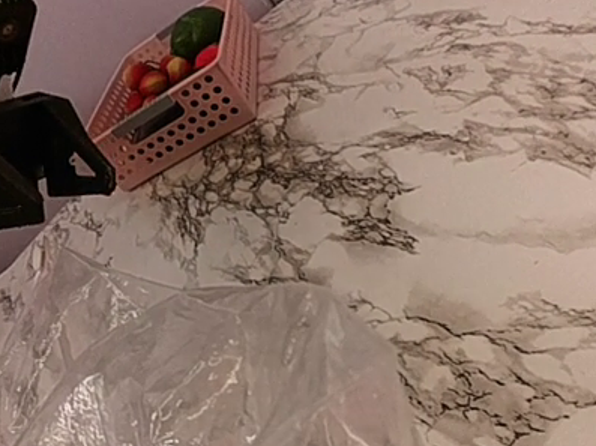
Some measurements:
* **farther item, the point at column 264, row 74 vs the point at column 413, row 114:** The point at column 264, row 74
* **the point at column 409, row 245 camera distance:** 32.4 centimetres
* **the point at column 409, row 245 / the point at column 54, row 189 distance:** 23.4 centimetres
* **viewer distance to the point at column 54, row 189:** 31.7 centimetres
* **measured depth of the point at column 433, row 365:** 26.0 centimetres
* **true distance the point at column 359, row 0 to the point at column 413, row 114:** 30.2 centimetres
